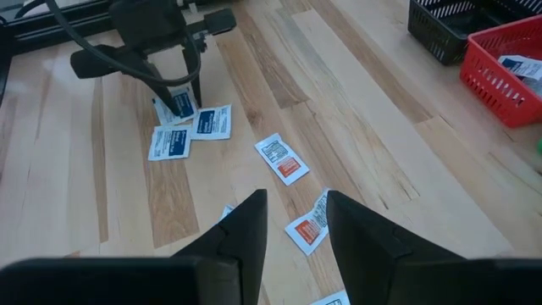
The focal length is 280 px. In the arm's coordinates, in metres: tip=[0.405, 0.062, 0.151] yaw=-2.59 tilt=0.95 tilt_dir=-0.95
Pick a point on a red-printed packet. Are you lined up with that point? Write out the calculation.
Red-printed packet: at (286, 164)
Spot straight below the gripper: (300, 275)
Offset right in the picture ≈ -0.009 m
Offset up in the picture ≈ 0.113 m
Picture right, in the arm's axes = (cos(yaw), sin(yaw)) = (cos(-2.59), sin(-2.59)) = (-0.852, -0.524)
Picture up, in the arm's axes = (-sin(yaw), cos(yaw)) = (0.524, -0.852)
Move = offset right * picture right + offset up * picture up = -0.009 * (-0.852, -0.524) + 0.113 * (0.524, -0.852) = (0.067, -0.092) m
Goal = tip + move = (0.405, 0.062) + (0.067, -0.092) = (0.472, -0.030) m
Length of the move = sqrt(0.067^2 + (-0.092)^2) = 0.114 m
Lined up (within 0.02 m)? 0.114 >= 0.02, so no
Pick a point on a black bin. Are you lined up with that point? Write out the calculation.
Black bin: at (429, 20)
Spot straight below the gripper: (300, 275)
Offset right in the picture ≈ 0.180 m
Offset up in the picture ≈ 0.291 m
Picture right, in the arm's axes = (cos(yaw), sin(yaw)) = (cos(-2.59), sin(-2.59)) = (-0.852, -0.524)
Picture up, in the arm's axes = (-sin(yaw), cos(yaw)) = (0.524, -0.852)
Move = offset right * picture right + offset up * picture up = 0.180 * (-0.852, -0.524) + 0.291 * (0.524, -0.852) = (-0.001, -0.342) m
Goal = tip + move = (0.405, 0.062) + (-0.001, -0.342) = (0.404, -0.280) m
Length of the move = sqrt((-0.001)^2 + (-0.342)^2) = 0.342 m
Lined up (within 0.02 m)? 0.342 >= 0.02, so no
